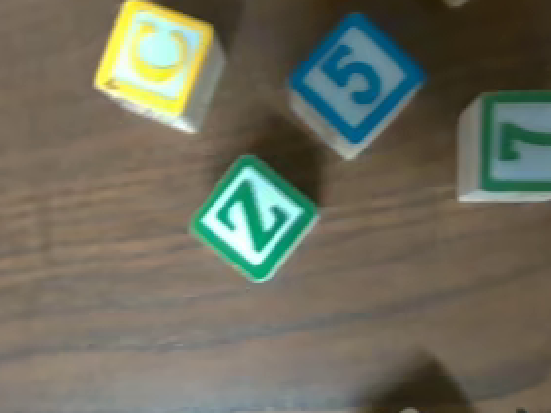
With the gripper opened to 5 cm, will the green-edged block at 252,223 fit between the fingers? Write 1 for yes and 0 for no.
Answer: 1
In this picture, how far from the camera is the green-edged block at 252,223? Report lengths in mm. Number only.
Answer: 197
